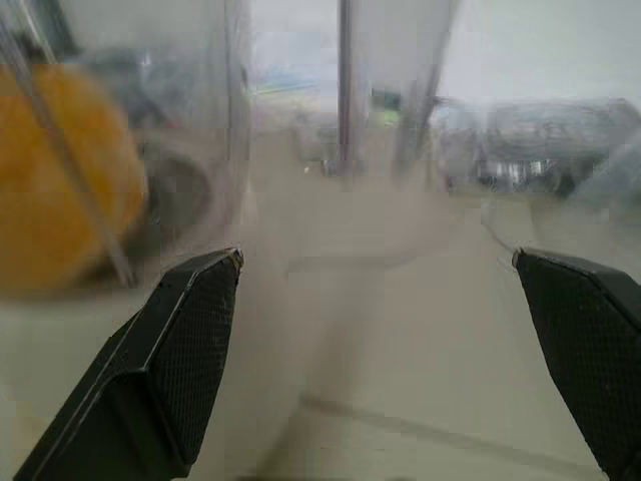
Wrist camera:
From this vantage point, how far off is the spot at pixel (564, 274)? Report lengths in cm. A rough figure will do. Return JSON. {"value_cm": 8}
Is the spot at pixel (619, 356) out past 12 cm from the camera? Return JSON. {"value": false}
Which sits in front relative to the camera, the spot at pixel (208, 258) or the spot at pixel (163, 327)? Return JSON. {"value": "spot at pixel (163, 327)"}
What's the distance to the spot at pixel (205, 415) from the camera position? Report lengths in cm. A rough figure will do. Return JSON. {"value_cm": 7}
